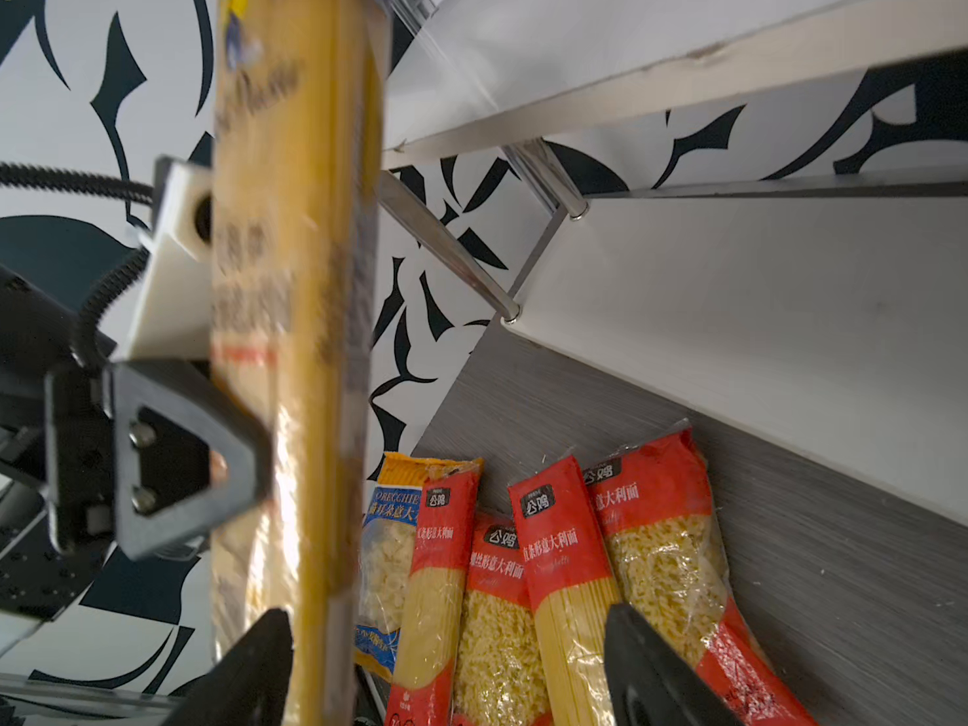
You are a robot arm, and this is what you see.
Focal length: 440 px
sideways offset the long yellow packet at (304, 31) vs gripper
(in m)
0.033 meters left
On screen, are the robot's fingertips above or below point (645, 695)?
above
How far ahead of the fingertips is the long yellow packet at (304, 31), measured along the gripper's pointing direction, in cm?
6.9 centimeters
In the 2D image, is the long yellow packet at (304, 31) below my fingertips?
no
